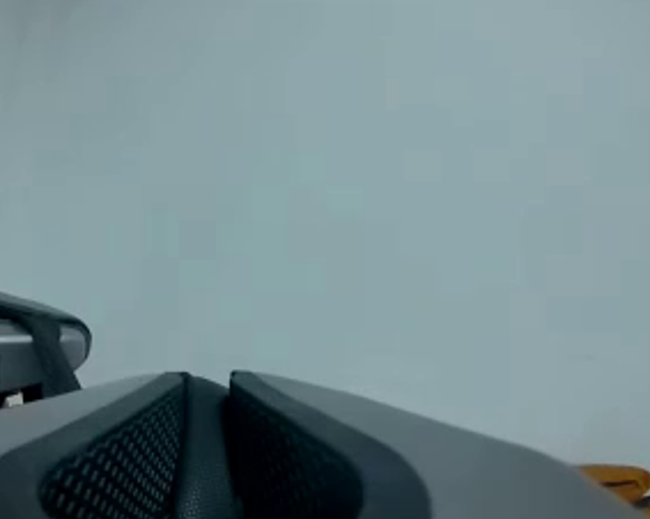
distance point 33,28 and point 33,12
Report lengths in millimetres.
approx. 85 millimetres

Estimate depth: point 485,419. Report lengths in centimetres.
approx. 76.7 centimetres

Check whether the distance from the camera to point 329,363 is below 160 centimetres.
yep

